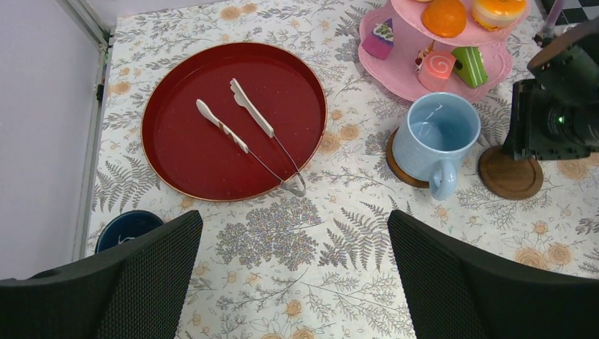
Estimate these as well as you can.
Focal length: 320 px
[INFO] distance from the dark-blue cup at pixel [125, 228] to the brown saucer at pixel [398, 170]: 38.1 centimeters
[INFO] distance between the surface at [584, 215] and the surface at [513, 231]: 10.4 centimeters
[INFO] which nearer the brown saucer at pixel [398, 170] vs the dark-blue cup at pixel [125, 228]: The dark-blue cup
